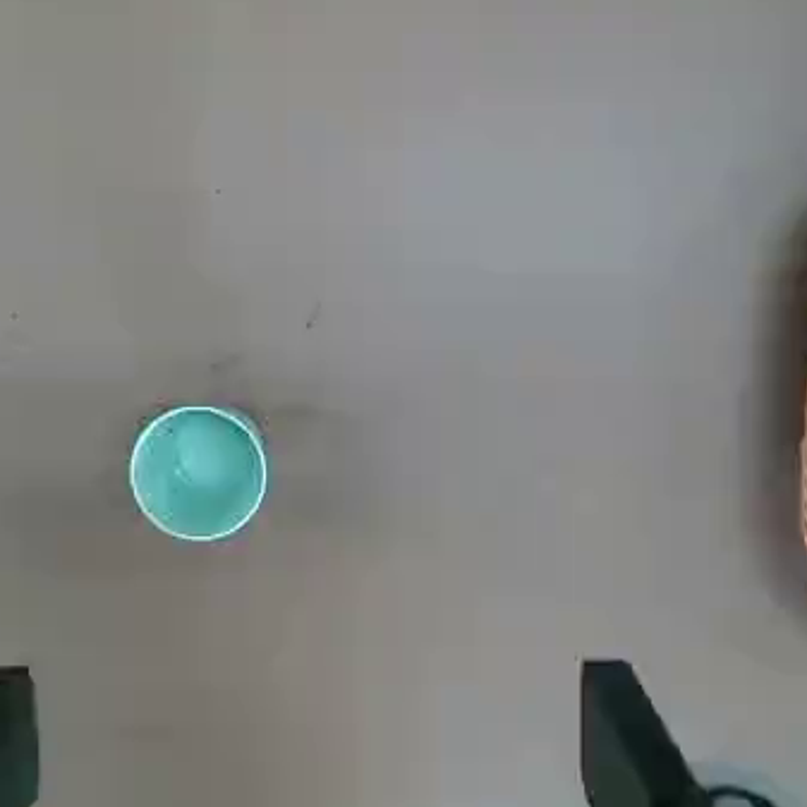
To pick up the cup near (197, 475), how wide is it across in cm? Just the number.
8.1
What's the z-distance of the cup near (197, 475) from the camera in cm? Just the number.
58.4
